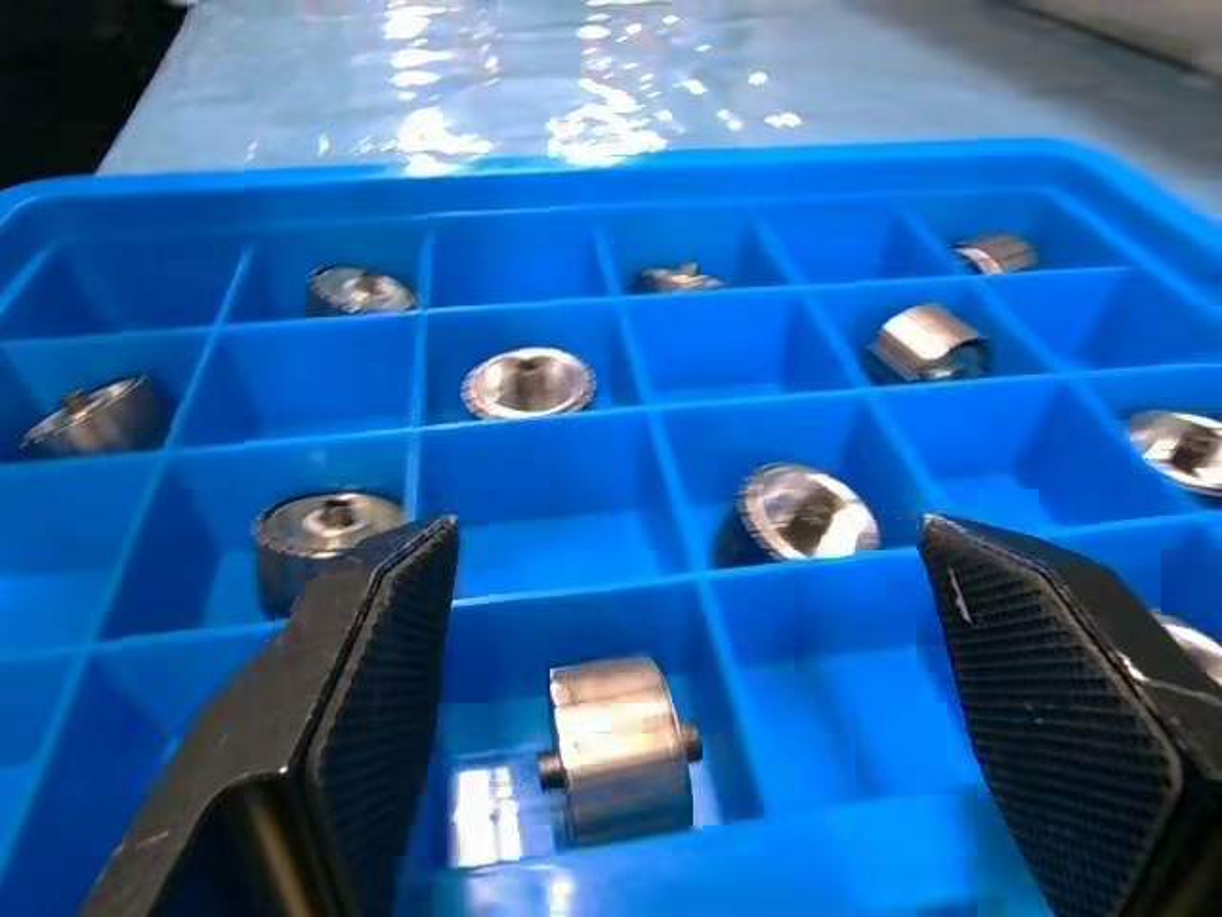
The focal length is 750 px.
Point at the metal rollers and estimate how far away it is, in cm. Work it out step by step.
Pixel: (526, 384)
Edges: (463, 383), (594, 383)
Span in the image = 594 - 463 = 131 px
Physical span ~ 3.5 cm
Distance from the camera = focal length * physical span / span in the image = 750 * 3.5 / 131 = 20.0 cm
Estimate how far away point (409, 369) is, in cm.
20.6
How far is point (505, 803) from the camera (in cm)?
13.9
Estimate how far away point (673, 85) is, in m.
0.469
